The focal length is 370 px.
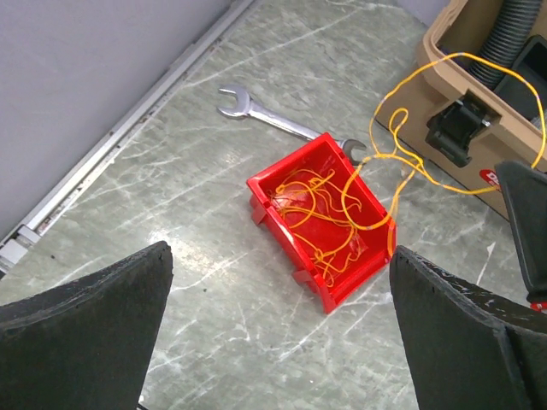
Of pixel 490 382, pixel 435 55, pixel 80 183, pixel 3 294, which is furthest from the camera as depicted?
pixel 80 183

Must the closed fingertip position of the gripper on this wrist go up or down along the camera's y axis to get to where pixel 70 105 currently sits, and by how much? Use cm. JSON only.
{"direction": "up", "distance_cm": 12.4}

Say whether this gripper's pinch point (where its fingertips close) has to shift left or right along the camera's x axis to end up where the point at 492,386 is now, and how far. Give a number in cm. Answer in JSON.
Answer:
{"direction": "right", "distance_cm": 3.9}

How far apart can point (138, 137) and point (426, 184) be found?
0.412m

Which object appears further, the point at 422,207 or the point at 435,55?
the point at 422,207

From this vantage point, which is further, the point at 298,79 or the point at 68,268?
the point at 298,79

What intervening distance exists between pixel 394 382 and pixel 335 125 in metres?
0.359

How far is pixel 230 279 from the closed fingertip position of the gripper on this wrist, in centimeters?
32.0

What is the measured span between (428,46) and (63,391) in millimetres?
424

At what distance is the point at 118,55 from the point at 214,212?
0.680ft

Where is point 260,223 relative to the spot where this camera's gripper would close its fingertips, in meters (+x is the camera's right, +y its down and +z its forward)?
(-0.020, 0.005, 0.330)

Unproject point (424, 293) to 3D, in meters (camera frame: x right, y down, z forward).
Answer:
(0.045, 0.026, 0.106)

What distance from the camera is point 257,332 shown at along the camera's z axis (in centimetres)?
44.7

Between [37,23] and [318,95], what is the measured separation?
351 millimetres

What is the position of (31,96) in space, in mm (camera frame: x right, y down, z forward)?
(-221, -99, 349)

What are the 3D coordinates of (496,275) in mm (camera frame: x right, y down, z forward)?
(333, 106, 528)

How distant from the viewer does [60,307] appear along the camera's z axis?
84 mm

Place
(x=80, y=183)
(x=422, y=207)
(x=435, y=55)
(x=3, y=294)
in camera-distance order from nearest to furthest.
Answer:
(x=435, y=55)
(x=3, y=294)
(x=80, y=183)
(x=422, y=207)

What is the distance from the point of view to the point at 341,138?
1.751 ft

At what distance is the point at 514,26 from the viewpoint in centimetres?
44.0

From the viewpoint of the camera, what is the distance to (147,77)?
1.652 ft

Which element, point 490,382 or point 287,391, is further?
point 287,391

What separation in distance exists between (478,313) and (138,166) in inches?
17.75

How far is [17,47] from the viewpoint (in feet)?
0.991

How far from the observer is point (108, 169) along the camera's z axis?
46.2 cm

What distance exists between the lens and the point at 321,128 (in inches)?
20.96

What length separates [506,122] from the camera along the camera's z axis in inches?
14.95
